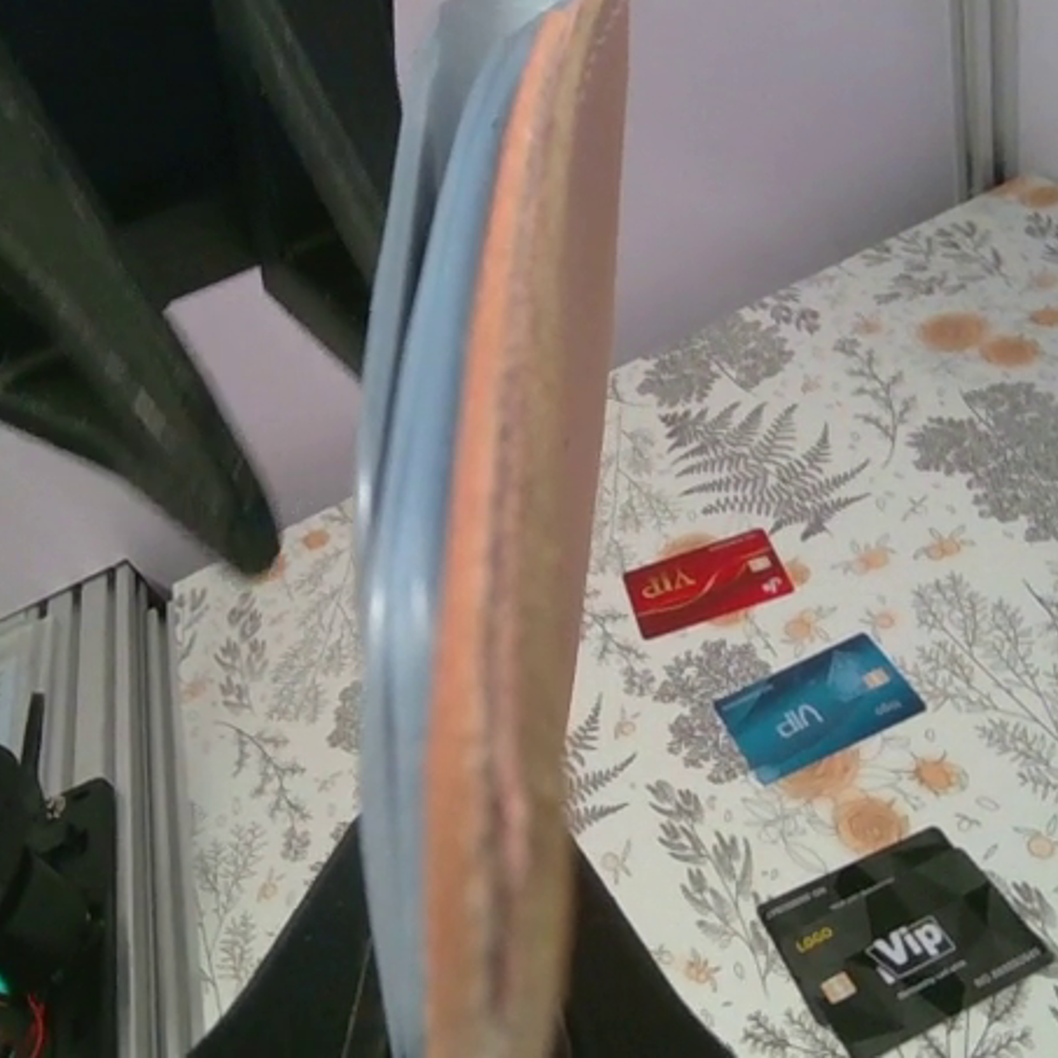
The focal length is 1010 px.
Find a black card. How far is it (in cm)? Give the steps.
Position in the image: (916, 947)
Opposite edges: (806, 997), (1000, 895)
Size in the image = sqrt((1000 - 806)^2 + (997 - 895)^2) = 219 px
Actual size: about 8.8 cm
Depth = focal length * actual size / size in the image = 1010 * 8.8 / 219 = 40.6 cm
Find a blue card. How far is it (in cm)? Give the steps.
Position in the image: (820, 706)
Opposite edges: (738, 744), (896, 669)
Size in the image = sqrt((896 - 738)^2 + (744 - 669)^2) = 175 px
Actual size: about 8.5 cm
Depth = focal length * actual size / size in the image = 1010 * 8.5 / 175 = 49.1 cm
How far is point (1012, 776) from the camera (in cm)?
42.9
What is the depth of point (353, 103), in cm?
11.9
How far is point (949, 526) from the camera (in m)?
0.53
